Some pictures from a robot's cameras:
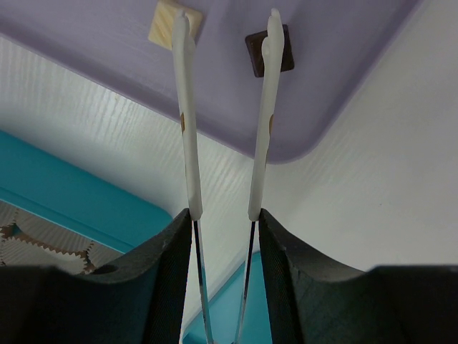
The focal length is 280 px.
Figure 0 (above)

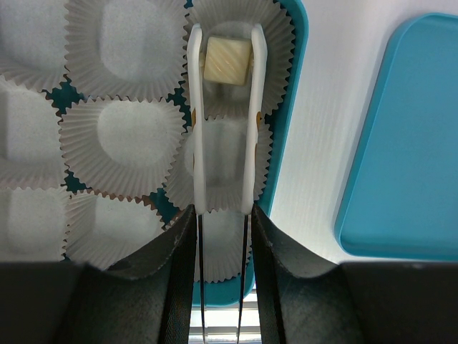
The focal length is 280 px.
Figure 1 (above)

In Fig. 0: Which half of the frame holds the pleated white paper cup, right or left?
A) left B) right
A
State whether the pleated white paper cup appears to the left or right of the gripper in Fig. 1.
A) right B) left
B
